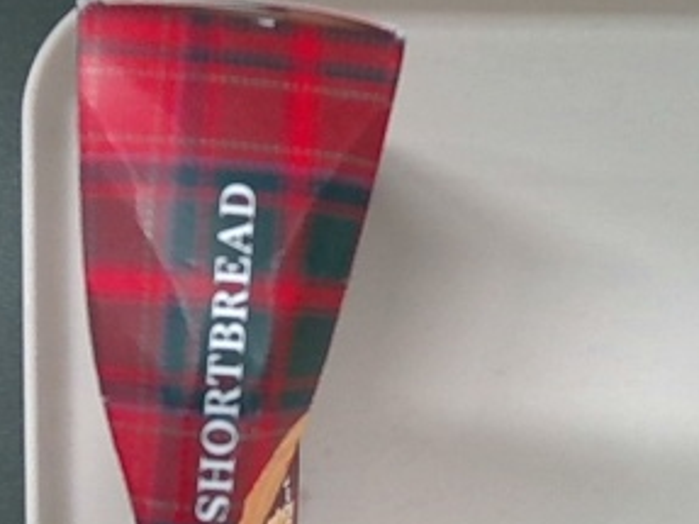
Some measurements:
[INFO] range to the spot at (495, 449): 24.8 centimeters
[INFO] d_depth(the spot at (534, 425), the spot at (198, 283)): 13.6 centimeters
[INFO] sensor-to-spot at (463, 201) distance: 25.0 centimeters
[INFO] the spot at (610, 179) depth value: 25.5 centimeters
